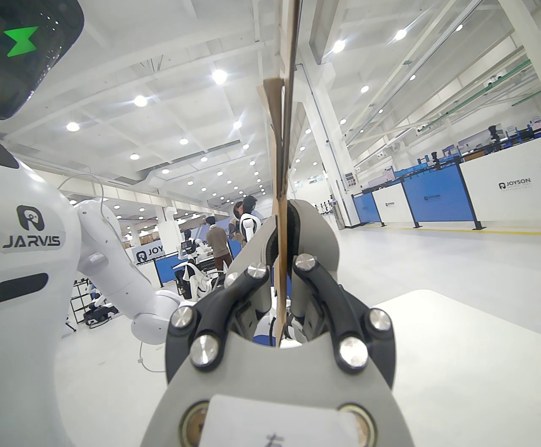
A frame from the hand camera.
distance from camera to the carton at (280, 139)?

0.09 m.

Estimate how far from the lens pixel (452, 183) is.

3.30 m.

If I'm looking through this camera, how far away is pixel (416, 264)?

2.68 m.

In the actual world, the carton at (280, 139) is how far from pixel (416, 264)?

3.26 m.

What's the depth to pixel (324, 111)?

4.16 m.

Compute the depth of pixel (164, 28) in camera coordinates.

2.63 m.

